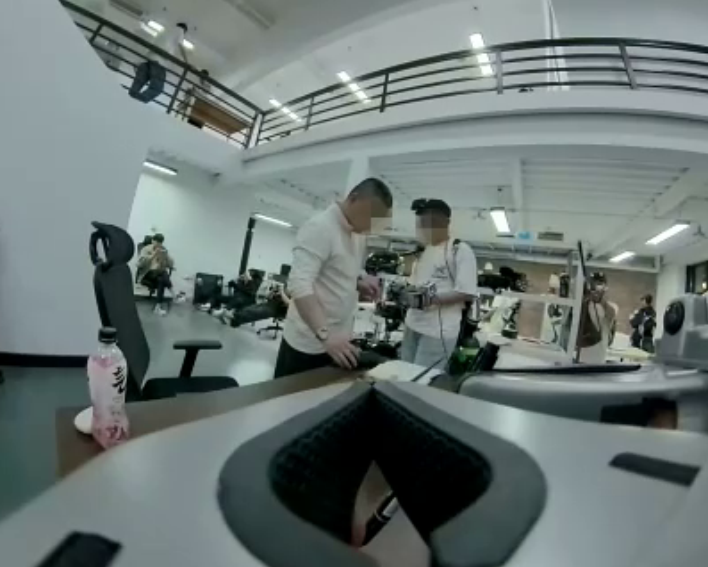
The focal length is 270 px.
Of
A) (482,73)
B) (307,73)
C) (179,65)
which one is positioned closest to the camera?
(482,73)

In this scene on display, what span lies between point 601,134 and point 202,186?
5.59 meters

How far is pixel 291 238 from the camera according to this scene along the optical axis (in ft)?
18.11

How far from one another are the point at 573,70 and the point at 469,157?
55.60 inches

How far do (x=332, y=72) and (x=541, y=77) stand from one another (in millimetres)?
4851

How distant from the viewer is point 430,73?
2365mm

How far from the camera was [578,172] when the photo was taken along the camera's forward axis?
2228 mm

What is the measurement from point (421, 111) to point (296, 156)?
67.65 inches

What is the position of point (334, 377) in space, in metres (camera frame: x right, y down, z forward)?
(-0.071, 0.336, 0.952)

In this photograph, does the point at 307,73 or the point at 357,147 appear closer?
the point at 357,147

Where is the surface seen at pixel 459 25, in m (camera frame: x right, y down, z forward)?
(1.813, -4.488, 3.260)

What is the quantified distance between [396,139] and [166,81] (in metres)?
3.33

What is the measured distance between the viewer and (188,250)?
4.37 metres

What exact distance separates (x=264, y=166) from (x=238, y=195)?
182.8 cm

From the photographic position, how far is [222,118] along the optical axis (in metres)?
3.56

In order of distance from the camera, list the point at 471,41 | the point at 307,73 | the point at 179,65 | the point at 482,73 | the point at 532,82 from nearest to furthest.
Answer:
the point at 532,82
the point at 482,73
the point at 179,65
the point at 471,41
the point at 307,73

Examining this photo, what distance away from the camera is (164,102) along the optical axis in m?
2.96

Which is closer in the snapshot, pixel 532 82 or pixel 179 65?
pixel 532 82

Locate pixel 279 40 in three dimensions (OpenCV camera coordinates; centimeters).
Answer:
(-151.3, -457.9, 385.3)

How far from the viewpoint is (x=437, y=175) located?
134.54 inches

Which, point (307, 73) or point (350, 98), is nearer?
point (350, 98)

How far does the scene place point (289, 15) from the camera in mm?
3630

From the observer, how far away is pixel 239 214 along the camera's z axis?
5.18 meters
